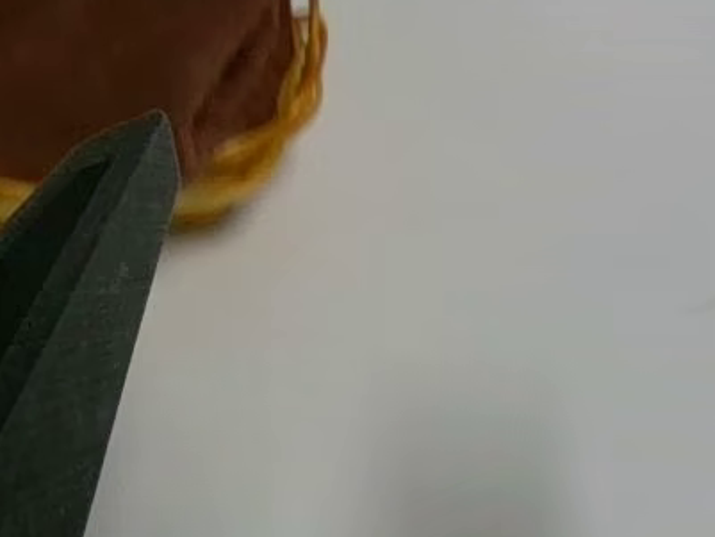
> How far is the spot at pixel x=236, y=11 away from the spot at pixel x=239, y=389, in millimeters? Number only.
92
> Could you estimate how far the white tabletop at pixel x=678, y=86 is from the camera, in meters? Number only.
0.341
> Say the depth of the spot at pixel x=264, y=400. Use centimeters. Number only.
27.5
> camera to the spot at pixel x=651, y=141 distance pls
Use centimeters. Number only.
32.8
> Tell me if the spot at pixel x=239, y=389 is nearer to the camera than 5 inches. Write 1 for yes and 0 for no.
0
